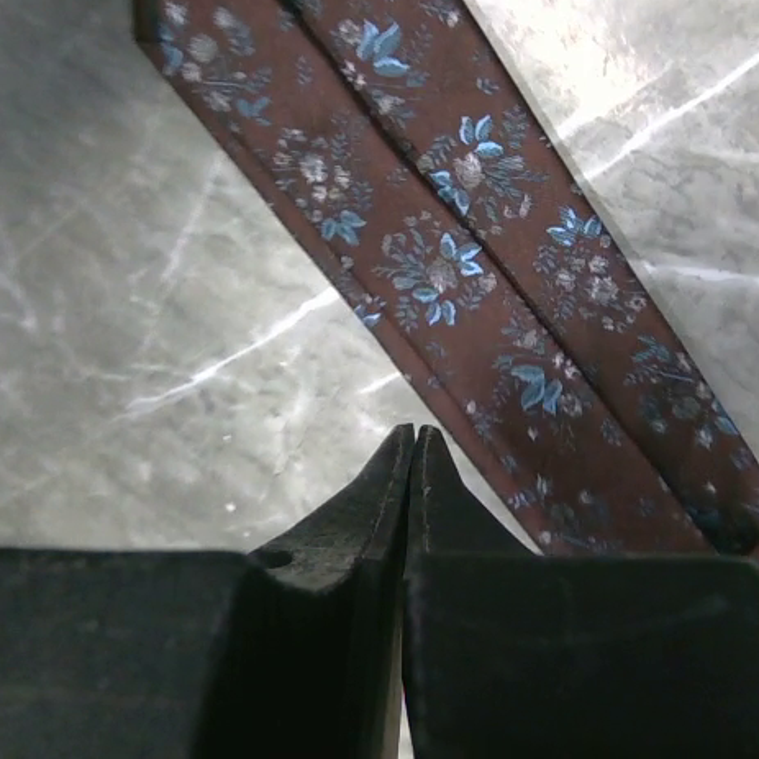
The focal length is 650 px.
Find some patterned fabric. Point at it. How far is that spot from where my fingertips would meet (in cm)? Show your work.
Where the fingertips would meet: pixel (415, 442), depth ≈ 14.9 cm
Patterned fabric: pixel (354, 90), depth ≈ 16.2 cm
Ahead = object depth - fingertip depth = 16.2 - 14.9 = 1.3 cm
Right of the fingertips ≈ -1.6 cm
Down from the fingertips ≈ -8.7 cm
Total distance = √(ahead² + right² + down²) = √(1.3² + (-1.6)² + (-8.7)²) = 8.9 cm
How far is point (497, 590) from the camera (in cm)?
3.3
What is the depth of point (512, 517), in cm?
19.8
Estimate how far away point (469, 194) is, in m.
0.17
